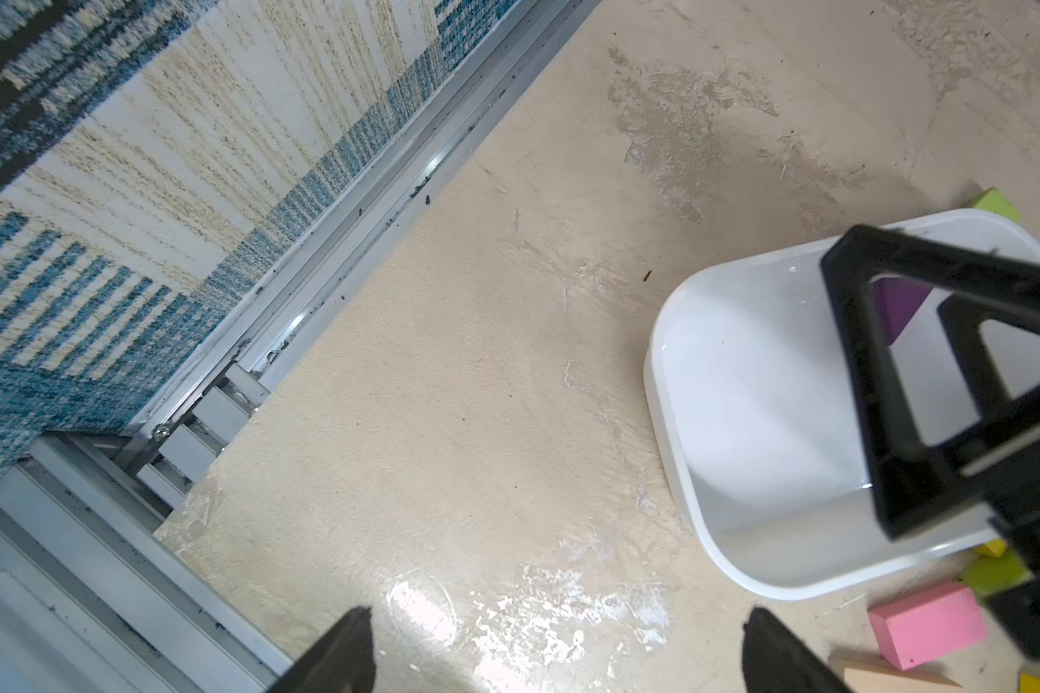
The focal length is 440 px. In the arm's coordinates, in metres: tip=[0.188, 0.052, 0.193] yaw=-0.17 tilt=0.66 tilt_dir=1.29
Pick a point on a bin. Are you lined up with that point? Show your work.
Bin: pixel (734, 420)
Spot straight below the gripper: (536, 524)
Error right in the picture ≈ 0.129 m
Error up in the picture ≈ 0.061 m
Picture right, in the arm's axes = (cos(yaw), sin(yaw)) = (cos(-0.17), sin(-0.17)) = (0.986, -0.169)
Picture up, in the arm's axes = (-sin(yaw), cos(yaw)) = (0.169, 0.986)
Move = error right * picture right + error up * picture up = 0.129 * (0.986, -0.169) + 0.061 * (0.169, 0.986) = (0.138, 0.038) m
Target = tip + move = (0.188, 0.052) + (0.138, 0.038) = (0.326, 0.090) m
Length of the move = sqrt(0.138^2 + 0.038^2) = 0.143 m
Lined up (within 0.02 m)? 0.143 >= 0.02, so no
